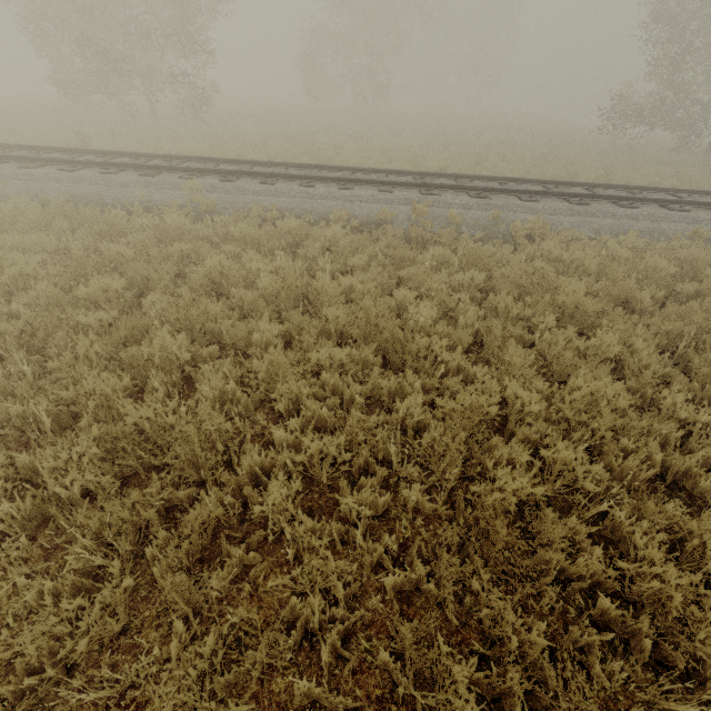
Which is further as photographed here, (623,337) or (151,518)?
(623,337)

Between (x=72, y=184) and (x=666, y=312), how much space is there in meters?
13.4

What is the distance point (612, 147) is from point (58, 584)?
100.0 feet

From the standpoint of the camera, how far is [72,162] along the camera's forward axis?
987cm

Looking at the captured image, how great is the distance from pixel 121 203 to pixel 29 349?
17.8 ft

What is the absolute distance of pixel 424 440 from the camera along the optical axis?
3631mm

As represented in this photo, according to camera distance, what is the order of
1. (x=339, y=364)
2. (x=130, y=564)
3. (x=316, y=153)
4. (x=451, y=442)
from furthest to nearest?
(x=316, y=153) → (x=339, y=364) → (x=451, y=442) → (x=130, y=564)

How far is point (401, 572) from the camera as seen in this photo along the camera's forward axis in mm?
2703

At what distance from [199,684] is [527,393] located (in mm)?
3649

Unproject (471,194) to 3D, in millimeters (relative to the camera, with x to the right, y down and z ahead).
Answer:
(3199, -4424, 9797)

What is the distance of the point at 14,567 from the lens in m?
2.74

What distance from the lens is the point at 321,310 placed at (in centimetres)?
537

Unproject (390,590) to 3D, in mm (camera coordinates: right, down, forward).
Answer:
(261, 1752, 2650)

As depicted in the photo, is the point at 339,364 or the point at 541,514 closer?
the point at 541,514

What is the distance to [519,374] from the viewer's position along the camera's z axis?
427 cm

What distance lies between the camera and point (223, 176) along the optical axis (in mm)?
9906

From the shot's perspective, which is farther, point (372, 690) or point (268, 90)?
point (268, 90)

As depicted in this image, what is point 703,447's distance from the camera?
13.4 feet

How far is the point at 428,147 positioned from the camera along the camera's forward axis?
18.0 m

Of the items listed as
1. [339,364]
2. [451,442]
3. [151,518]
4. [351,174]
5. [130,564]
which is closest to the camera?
[130,564]
